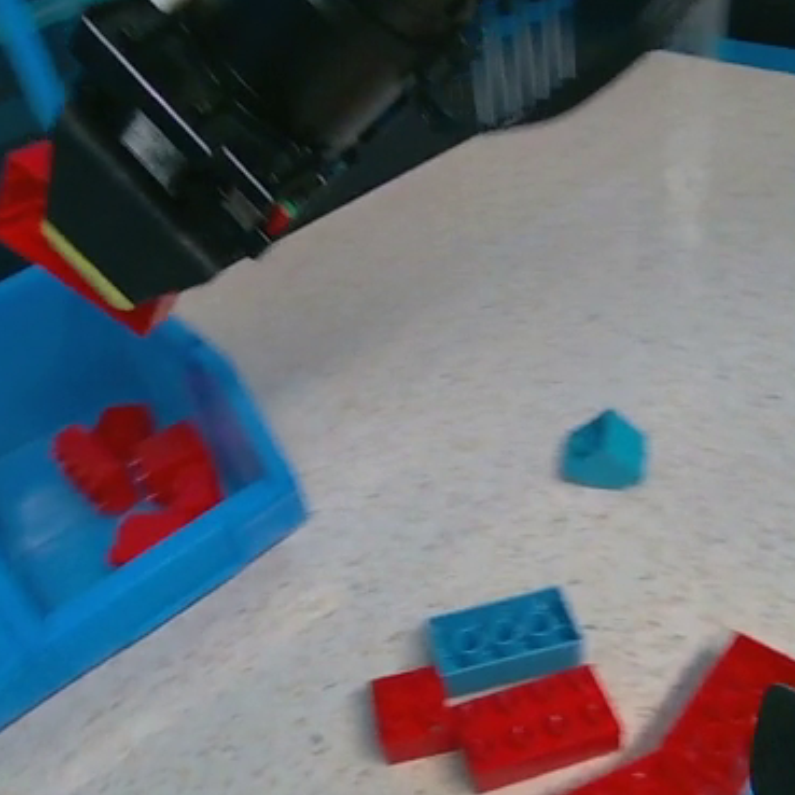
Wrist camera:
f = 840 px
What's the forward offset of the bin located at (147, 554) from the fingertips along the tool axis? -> 26.3 cm more.
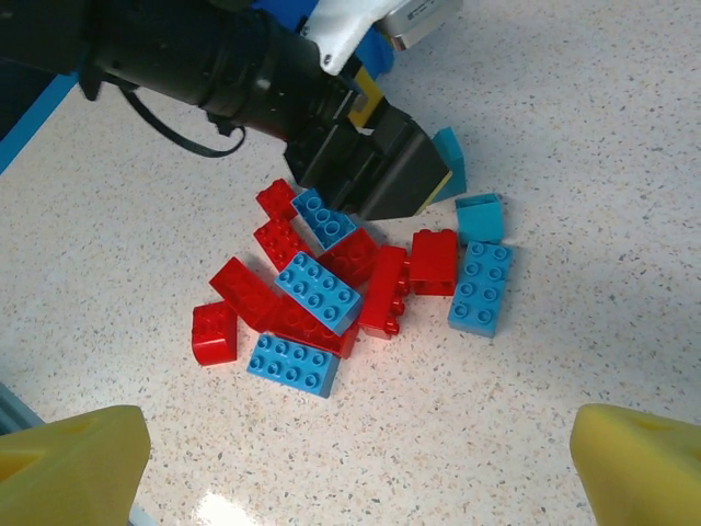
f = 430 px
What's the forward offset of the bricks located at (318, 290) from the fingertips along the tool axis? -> 20.2 cm more.
